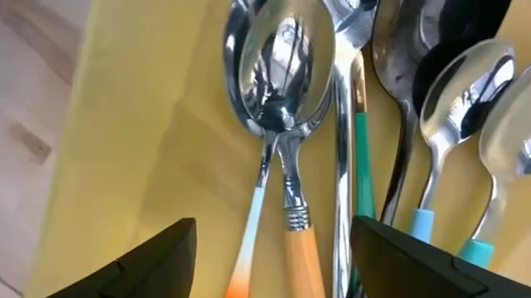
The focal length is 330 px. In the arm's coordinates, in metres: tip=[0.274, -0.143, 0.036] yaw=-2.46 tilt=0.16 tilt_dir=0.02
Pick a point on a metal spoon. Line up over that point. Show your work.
Metal spoon: at (418, 24)
Spot straight below the gripper: (285, 196)
Error right in the picture: about 0.047 m
Error up in the picture: about 0.070 m
Picture right, in the arm's axes = (cos(yaw), sin(yaw)) = (cos(-2.46), sin(-2.46)) = (-0.777, -0.630)
Picture up, in the arm's axes = (-sin(yaw), cos(yaw)) = (0.630, -0.777)
Move = error right * picture right + error up * picture up = 0.047 * (-0.777, -0.630) + 0.070 * (0.630, -0.777) = (0.008, -0.084) m
Target = tip + move = (0.274, -0.143) + (0.008, -0.084) = (0.282, -0.227) m
Distance to move = sqrt(0.008^2 + (-0.084)^2) = 0.084 m
Lined up before the move (within 0.02 m)? 0.084 >= 0.02, so no
